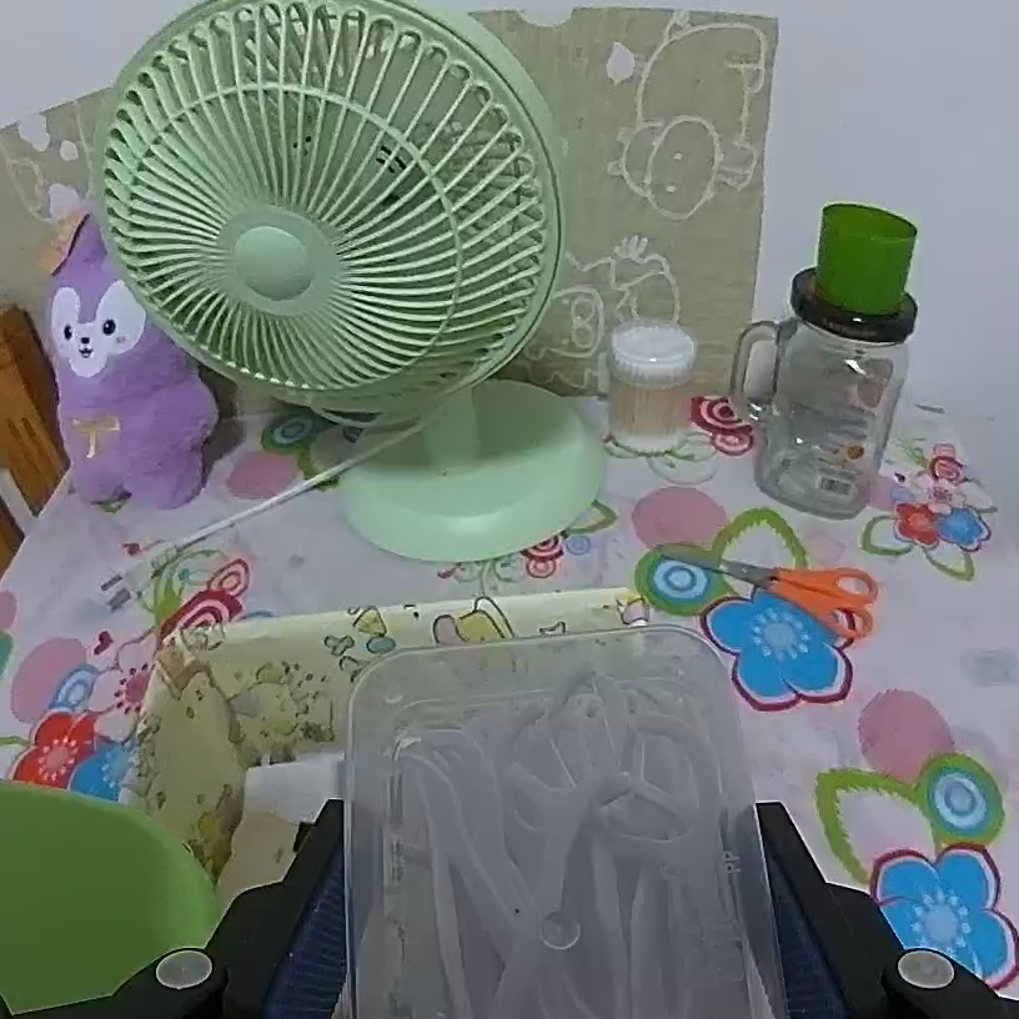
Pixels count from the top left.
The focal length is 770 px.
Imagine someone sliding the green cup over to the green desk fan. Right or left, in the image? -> Left.
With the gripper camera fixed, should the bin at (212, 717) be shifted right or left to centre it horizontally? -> Right.
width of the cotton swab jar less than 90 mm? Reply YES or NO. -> YES.
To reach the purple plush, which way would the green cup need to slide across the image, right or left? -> Left.
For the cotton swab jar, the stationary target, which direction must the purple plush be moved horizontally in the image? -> Right.
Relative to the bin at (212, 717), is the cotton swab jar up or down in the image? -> Up.
